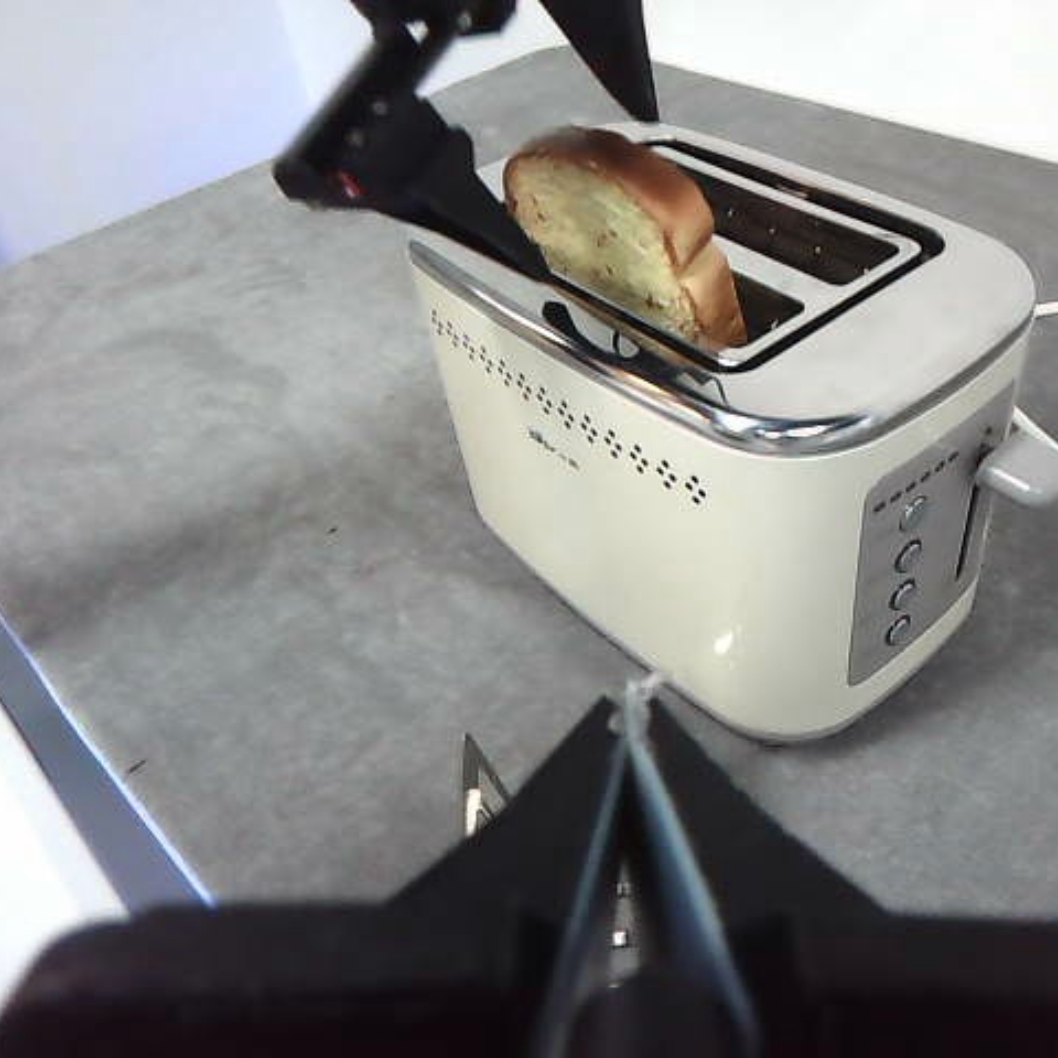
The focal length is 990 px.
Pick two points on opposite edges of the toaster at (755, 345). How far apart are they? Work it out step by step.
True span ~ 22.4 cm
Endpoints: (560, 596), (874, 193)
Span in pixels = sqrt((874 - 560)**2 + (596 - 193)**2) = 511 px
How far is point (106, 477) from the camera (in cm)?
60.1
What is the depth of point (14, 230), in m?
1.377
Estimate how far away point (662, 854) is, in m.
0.097
